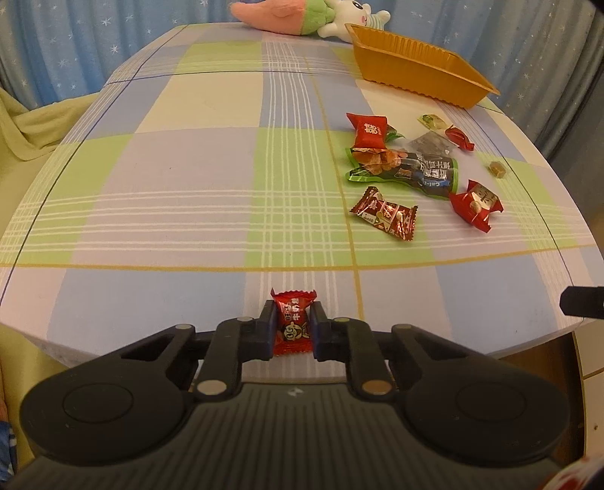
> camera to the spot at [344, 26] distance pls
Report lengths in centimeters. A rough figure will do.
51cm
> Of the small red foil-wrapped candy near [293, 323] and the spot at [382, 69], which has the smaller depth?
The small red foil-wrapped candy near [293, 323]
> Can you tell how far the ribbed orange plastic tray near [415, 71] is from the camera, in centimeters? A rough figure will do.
36cm
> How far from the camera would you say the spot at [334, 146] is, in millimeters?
286mm
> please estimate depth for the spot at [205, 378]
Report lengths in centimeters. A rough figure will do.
6cm
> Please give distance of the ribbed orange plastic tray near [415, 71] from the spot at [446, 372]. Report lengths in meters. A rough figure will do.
0.46m
